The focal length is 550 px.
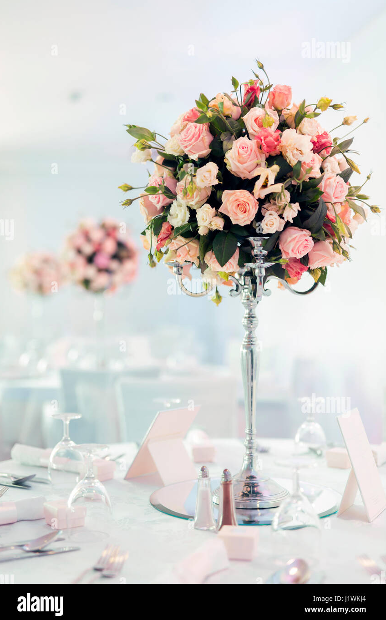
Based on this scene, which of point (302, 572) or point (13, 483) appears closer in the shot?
point (302, 572)

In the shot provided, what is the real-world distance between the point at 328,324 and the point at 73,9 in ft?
10.1

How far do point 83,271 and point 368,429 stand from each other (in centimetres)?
241

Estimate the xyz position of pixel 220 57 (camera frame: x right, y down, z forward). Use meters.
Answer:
(0.23, -2.13, 4.66)

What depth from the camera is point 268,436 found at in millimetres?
4485

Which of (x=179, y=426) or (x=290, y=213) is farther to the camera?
(x=179, y=426)

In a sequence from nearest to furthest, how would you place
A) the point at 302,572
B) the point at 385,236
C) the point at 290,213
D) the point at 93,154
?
the point at 302,572, the point at 290,213, the point at 385,236, the point at 93,154

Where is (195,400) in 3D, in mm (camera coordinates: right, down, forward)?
(10, 448, 2726)

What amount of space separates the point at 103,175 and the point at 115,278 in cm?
482

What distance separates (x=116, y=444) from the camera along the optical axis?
6.99 feet

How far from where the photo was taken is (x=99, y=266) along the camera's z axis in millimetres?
4240

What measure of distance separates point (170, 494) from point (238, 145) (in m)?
0.88

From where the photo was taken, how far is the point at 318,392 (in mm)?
4610

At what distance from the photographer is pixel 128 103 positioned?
5.93m

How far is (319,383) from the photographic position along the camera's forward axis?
461 centimetres

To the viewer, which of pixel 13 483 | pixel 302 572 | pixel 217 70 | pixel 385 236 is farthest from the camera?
pixel 217 70

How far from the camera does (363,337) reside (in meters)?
4.10

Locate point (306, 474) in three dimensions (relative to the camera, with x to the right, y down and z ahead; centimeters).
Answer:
(34, 49, 166)

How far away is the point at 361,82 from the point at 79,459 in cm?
357

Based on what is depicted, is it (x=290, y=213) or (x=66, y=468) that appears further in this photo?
(x=66, y=468)

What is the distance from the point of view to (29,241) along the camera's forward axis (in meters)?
8.54

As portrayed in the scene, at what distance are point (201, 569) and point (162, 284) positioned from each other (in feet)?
26.9

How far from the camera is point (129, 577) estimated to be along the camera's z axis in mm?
931
